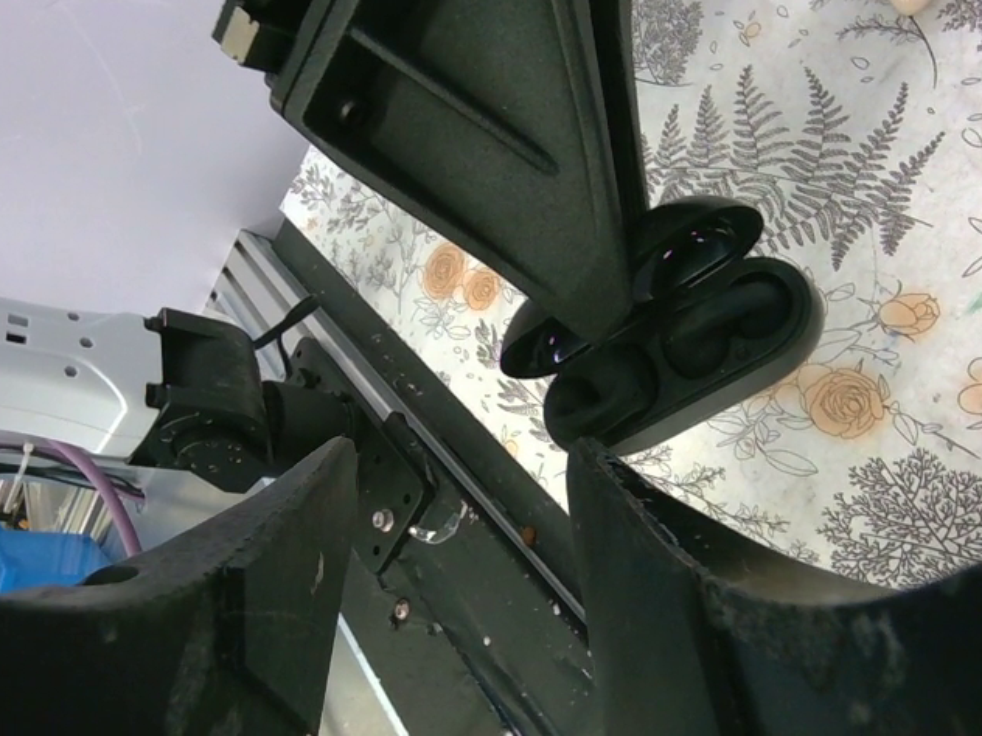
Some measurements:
grip width for the earbud @ (x=606, y=385): 1.7 cm
the earbud @ (x=606, y=385) distance from viewpoint: 15.1 cm
